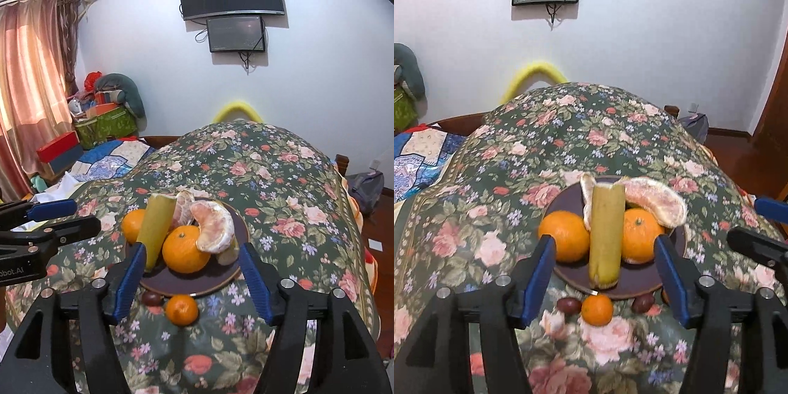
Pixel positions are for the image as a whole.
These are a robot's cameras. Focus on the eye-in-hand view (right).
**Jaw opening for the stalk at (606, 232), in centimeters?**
It measures about 3.3 cm.

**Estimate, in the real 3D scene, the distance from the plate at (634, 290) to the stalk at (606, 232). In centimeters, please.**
About 8.0 cm, straight-line.

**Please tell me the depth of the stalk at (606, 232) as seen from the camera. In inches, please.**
Its depth is about 8.2 in.

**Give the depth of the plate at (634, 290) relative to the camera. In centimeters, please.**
Estimated at 22.2 cm.

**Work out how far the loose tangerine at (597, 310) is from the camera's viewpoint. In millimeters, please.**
Roughly 184 mm from the viewpoint.

